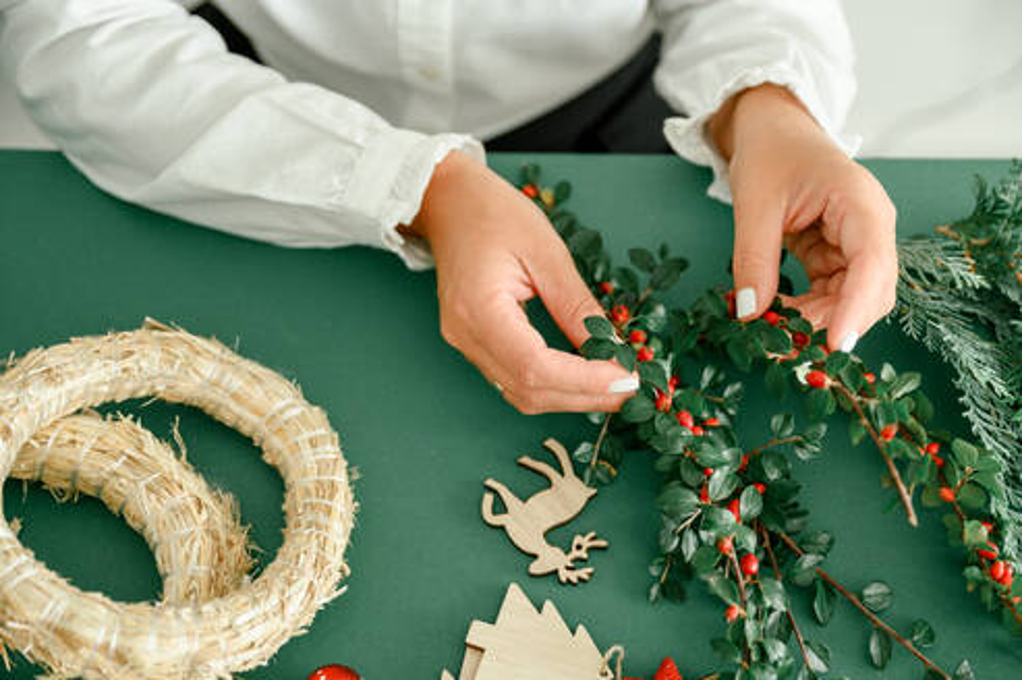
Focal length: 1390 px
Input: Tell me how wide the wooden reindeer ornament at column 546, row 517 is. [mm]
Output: approximately 74 mm
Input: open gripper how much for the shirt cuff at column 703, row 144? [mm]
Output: approximately 99 mm
